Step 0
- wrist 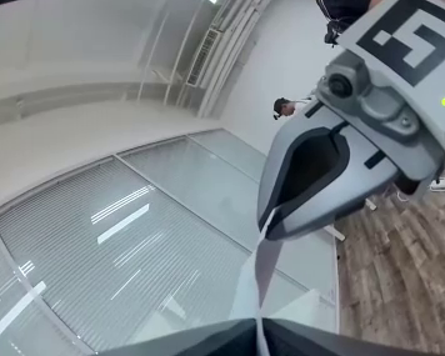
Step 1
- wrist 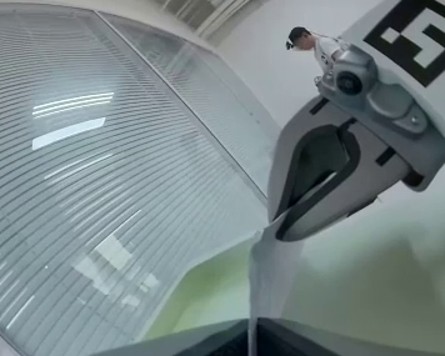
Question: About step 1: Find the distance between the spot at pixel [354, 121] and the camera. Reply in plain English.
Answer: It's about 0.12 m away.

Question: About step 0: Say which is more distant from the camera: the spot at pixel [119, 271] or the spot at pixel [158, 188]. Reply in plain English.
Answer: Probably the spot at pixel [158, 188].

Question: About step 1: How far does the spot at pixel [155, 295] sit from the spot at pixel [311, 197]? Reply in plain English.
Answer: Straight line: 0.39 m.

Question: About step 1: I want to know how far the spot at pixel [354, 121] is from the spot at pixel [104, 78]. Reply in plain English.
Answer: They're about 0.80 m apart.

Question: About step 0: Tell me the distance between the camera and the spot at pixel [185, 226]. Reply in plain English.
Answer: The depth is 1.15 m.

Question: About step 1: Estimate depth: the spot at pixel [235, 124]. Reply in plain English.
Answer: Roughly 1.30 m from the viewpoint.

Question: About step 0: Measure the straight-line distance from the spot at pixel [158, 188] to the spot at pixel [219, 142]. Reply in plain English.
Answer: That's roughly 1.40 m.

